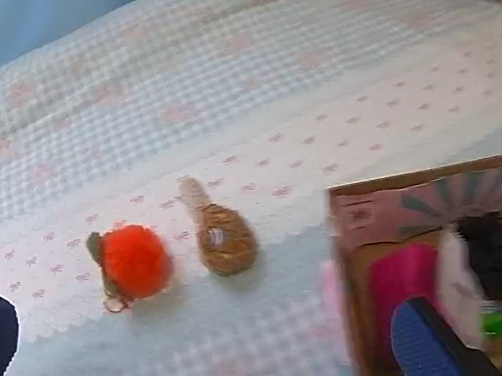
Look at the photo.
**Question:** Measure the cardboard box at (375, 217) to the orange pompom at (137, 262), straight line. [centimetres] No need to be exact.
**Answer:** 23

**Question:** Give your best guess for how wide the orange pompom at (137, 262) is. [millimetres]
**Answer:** 67

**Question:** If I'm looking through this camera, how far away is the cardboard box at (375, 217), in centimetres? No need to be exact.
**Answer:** 38

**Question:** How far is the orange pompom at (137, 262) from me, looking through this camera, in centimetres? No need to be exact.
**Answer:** 44

